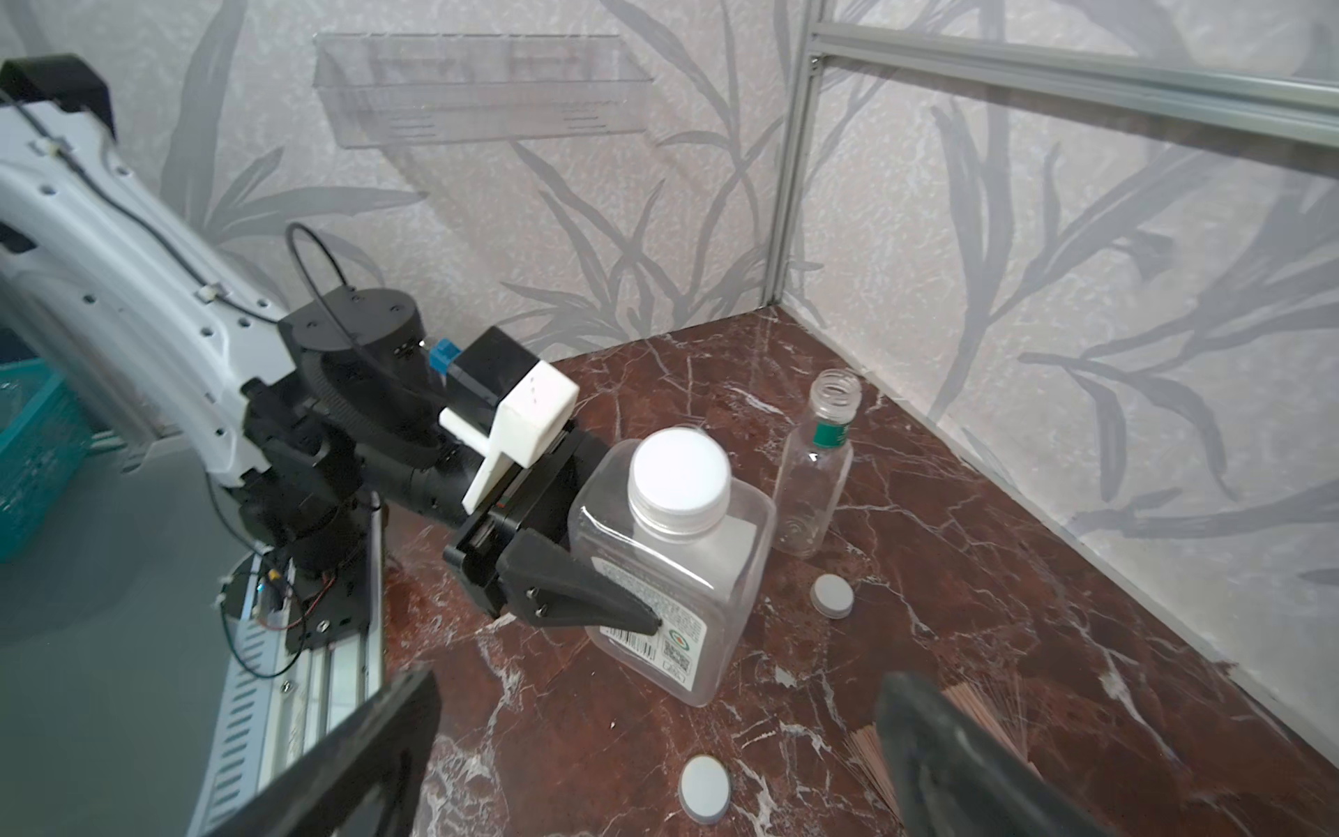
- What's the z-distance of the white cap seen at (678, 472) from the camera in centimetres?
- 17.7 centimeters
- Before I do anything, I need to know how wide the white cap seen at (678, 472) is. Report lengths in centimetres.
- 3.9 centimeters
